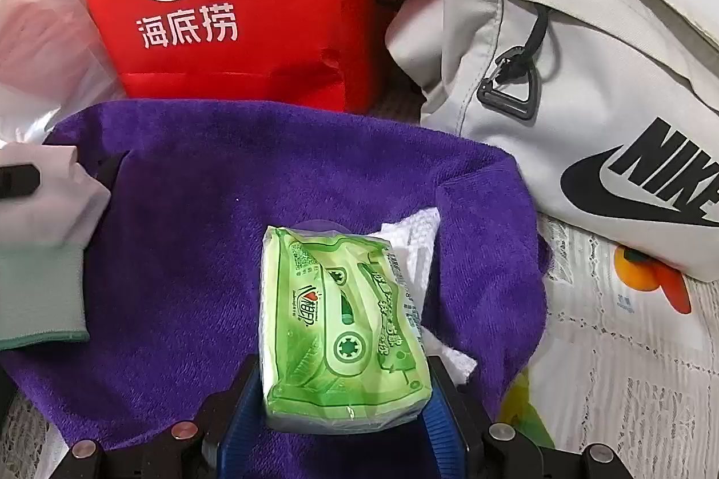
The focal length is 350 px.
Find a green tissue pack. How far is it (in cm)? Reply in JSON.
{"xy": [343, 365], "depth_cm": 10.0}
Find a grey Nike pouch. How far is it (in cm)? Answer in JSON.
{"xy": [483, 38], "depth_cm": 14.8}
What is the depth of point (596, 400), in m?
0.14
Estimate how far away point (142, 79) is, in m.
0.23
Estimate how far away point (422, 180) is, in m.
0.19
